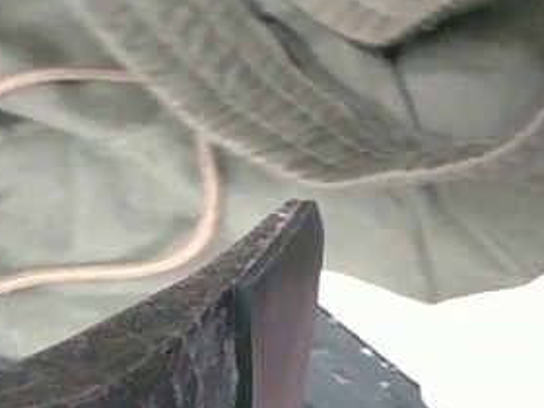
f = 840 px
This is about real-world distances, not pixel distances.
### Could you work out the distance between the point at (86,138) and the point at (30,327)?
9.0 centimetres

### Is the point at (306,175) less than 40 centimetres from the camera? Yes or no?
yes

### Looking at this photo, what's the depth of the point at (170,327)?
9.7 centimetres

